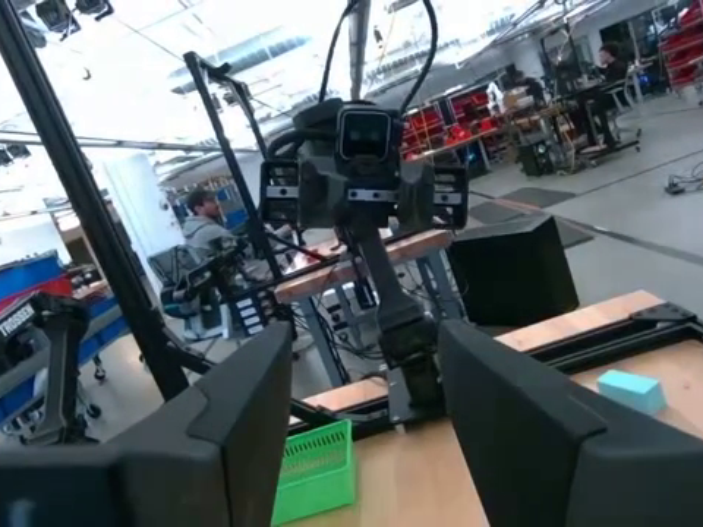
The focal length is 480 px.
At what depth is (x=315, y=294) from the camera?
1.962 meters

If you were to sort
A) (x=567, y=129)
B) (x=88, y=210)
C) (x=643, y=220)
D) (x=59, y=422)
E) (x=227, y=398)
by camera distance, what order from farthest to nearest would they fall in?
(x=567, y=129)
(x=643, y=220)
(x=59, y=422)
(x=88, y=210)
(x=227, y=398)

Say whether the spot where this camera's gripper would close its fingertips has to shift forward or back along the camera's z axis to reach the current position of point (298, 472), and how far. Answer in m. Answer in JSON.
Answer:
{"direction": "forward", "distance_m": 0.546}

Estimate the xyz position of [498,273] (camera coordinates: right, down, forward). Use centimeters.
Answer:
(79.9, 5.2, 263.3)

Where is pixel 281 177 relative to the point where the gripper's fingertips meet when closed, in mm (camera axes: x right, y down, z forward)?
(-69, -96, 320)

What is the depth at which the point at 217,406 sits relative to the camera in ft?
0.213

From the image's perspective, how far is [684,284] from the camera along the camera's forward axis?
99.58 inches

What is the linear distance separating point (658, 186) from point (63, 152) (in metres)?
4.865

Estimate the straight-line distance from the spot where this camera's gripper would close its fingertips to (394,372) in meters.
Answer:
0.731

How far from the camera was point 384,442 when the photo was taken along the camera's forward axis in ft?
2.236

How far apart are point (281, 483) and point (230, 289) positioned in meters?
1.544

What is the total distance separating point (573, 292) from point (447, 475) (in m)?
2.323

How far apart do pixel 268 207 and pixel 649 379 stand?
0.475 meters

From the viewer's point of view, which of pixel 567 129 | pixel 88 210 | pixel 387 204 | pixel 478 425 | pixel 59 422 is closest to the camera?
pixel 478 425

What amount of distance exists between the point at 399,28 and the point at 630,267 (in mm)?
3654

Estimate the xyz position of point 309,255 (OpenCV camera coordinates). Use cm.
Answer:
(-19.1, -3.6, 213.4)

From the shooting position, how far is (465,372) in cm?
9.4

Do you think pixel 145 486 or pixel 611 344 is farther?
pixel 611 344

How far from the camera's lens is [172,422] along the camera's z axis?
6.0 centimetres

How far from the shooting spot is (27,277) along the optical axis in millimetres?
3500

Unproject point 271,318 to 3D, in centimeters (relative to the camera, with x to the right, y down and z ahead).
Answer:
(-35.6, 24.3, 209.5)

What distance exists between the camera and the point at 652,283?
266.8cm

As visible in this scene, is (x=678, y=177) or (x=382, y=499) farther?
(x=678, y=177)

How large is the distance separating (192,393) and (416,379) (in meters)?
0.668

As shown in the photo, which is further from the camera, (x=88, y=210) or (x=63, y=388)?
(x=63, y=388)

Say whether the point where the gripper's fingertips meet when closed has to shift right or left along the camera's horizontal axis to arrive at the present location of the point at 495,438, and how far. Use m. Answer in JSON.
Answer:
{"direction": "right", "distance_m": 0.020}

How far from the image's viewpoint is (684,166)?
4.491m
